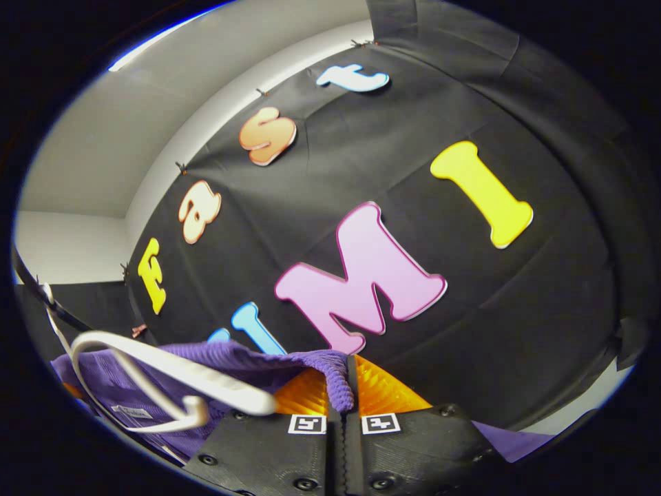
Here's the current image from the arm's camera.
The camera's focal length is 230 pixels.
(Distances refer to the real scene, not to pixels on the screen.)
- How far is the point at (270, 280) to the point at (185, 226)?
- About 45.3 cm.
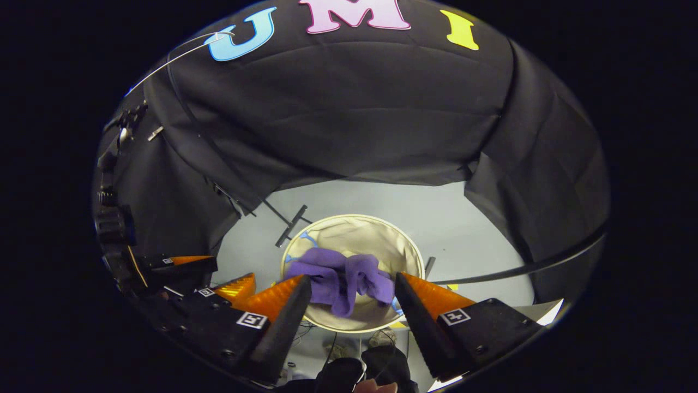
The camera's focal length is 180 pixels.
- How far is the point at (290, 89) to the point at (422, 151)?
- About 65.8 cm.
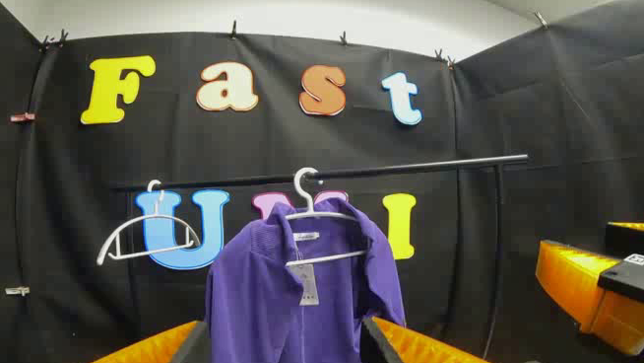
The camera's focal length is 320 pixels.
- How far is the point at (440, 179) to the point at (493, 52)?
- About 72.9 cm.
